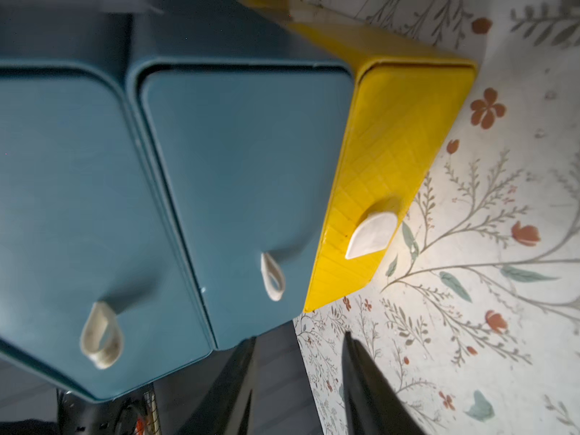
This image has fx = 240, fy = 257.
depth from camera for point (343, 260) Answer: 17.8 cm.
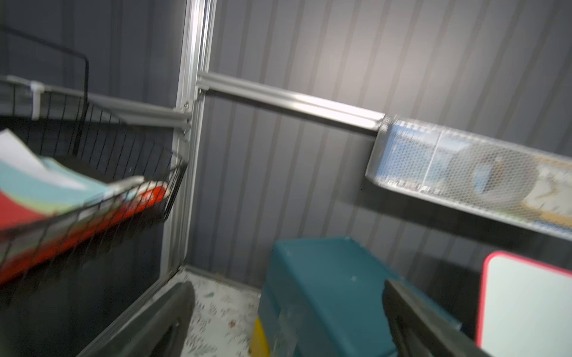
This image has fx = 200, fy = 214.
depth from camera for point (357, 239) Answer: 49.1 cm.
